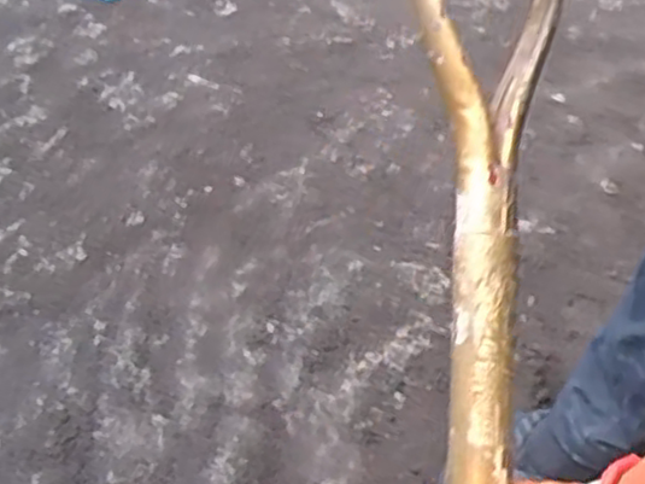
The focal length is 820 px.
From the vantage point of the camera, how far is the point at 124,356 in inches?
34.85

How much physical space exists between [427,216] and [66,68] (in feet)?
1.98

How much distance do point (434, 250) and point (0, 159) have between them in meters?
0.59

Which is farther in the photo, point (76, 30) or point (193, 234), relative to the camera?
point (76, 30)

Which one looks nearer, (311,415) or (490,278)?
(490,278)

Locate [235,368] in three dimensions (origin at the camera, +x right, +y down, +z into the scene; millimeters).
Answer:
(-94, 136, 877)

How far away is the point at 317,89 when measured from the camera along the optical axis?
120.3 cm

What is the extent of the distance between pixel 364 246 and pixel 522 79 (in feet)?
1.70

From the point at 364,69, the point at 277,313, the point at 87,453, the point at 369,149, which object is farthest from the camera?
the point at 364,69

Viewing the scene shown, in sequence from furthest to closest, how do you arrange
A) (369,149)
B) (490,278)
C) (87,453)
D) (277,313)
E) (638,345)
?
(369,149) → (277,313) → (87,453) → (638,345) → (490,278)

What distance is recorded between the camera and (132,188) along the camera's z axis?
1061 mm

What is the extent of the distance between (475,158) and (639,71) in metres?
0.87

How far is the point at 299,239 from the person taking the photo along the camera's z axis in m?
1.01

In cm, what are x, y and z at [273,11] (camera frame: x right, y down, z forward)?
(-8.2, -37.8, 133.9)

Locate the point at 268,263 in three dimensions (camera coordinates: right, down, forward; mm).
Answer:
(-66, 26, 986)

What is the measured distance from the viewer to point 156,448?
81.3cm

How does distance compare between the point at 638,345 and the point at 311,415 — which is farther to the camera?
the point at 311,415

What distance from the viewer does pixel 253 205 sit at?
3.413ft

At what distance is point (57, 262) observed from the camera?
38.42 inches

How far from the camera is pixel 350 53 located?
49.83 inches

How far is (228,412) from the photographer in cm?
84.4

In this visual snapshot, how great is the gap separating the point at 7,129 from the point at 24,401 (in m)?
0.46

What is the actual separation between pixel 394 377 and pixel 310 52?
1.932 feet
